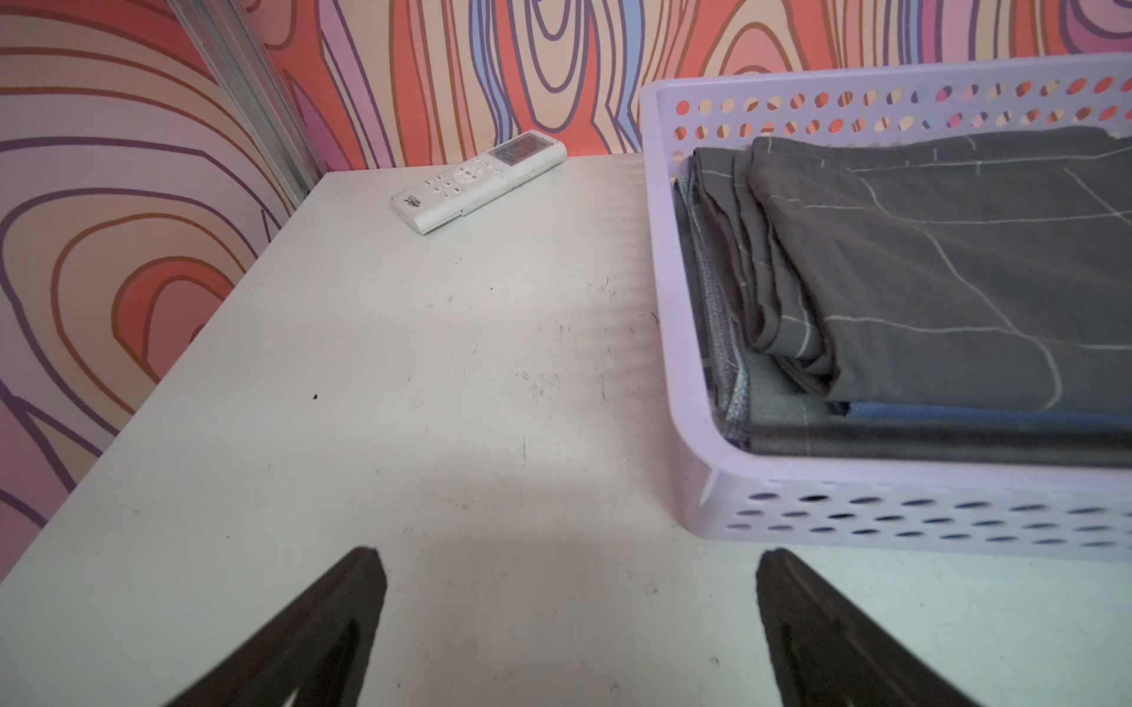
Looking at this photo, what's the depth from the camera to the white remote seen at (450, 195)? I'd say 0.322 m.
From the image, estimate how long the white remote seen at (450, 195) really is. My estimate is 0.155 m.
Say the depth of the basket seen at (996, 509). I'd estimate 0.117 m.
